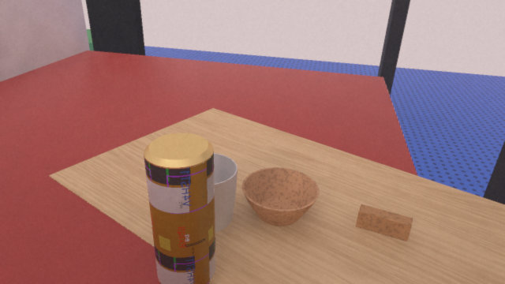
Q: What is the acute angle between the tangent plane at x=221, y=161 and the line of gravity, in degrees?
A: 1°
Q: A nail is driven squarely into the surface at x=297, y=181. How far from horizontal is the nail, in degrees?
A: 26°
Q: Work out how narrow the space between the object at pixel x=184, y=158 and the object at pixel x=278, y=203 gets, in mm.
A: 61 millimetres
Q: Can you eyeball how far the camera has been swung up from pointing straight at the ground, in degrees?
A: 63°
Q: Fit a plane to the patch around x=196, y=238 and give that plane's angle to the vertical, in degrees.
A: 0°
